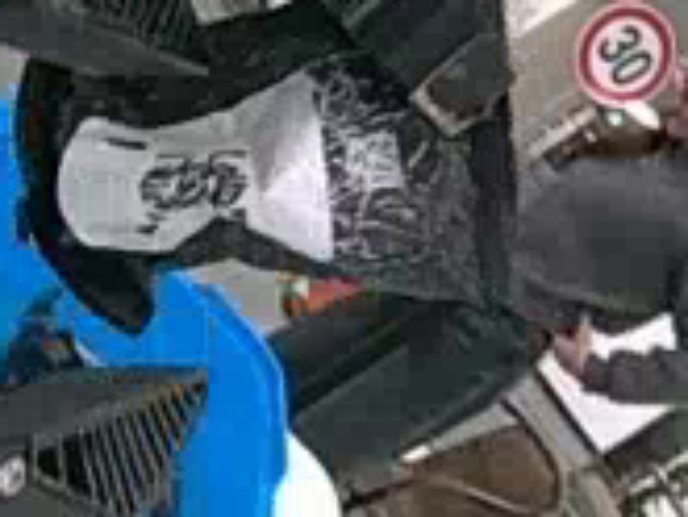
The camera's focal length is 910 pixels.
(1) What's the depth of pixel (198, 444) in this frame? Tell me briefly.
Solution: The z-distance from the camera to pixel (198, 444) is 55 cm.
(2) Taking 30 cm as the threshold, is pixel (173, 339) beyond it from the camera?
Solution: Yes
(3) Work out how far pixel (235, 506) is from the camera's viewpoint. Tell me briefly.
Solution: The estimated depth of pixel (235, 506) from the camera is 49 cm.
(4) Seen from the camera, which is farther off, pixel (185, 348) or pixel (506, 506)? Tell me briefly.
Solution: Between pixel (185, 348) and pixel (506, 506), the one lying at greater depth is pixel (506, 506).
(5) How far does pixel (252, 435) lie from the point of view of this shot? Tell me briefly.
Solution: Pixel (252, 435) is at a depth of 54 cm.
